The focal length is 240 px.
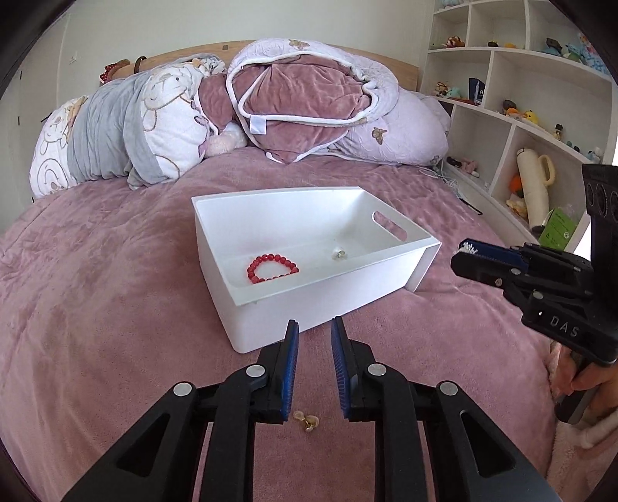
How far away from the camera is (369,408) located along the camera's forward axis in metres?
0.06

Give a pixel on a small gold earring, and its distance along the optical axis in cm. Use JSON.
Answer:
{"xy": [305, 419], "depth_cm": 19.0}

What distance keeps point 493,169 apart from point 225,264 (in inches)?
39.71

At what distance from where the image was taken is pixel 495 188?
1.948 ft

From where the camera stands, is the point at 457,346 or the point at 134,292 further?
the point at 457,346

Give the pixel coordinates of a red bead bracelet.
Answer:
[270, 257]

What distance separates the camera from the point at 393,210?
361 mm

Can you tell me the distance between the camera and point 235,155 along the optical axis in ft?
1.92

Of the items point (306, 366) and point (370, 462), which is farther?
point (306, 366)

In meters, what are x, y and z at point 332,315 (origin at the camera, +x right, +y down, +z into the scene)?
(0.024, 0.058, 0.275)

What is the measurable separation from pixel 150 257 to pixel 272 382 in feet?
0.95

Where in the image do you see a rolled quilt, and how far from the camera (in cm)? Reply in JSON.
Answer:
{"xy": [309, 100], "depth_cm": 57.4}

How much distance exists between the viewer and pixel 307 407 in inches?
7.85

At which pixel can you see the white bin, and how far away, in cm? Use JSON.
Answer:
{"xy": [328, 297], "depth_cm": 23.5}

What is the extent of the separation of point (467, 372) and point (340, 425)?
0.18 meters

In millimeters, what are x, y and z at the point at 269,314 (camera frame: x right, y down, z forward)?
(-36, 41, 196)

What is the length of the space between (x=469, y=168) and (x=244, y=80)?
93.5 cm

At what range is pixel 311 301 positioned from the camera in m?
0.22

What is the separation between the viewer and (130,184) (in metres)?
0.52

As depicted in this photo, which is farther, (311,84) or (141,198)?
(311,84)

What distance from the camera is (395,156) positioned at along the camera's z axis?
77.5 centimetres
